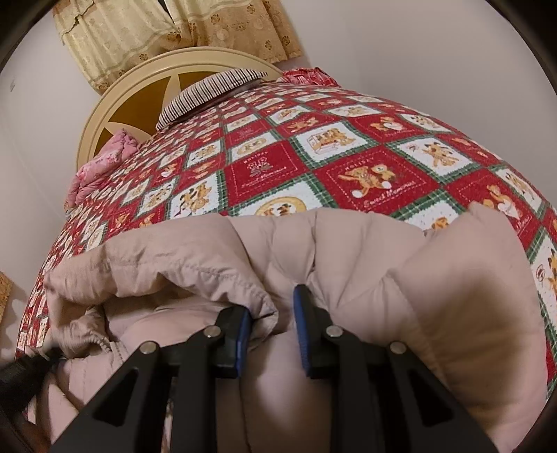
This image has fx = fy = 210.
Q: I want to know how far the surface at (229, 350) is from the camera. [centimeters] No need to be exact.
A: 7 centimetres
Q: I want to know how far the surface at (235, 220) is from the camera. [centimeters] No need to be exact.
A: 14 centimetres
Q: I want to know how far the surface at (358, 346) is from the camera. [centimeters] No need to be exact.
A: 6 centimetres
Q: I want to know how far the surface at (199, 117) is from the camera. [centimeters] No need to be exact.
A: 84 centimetres
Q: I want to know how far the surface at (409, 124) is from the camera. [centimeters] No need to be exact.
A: 23 centimetres
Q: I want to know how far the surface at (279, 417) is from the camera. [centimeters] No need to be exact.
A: 6 centimetres
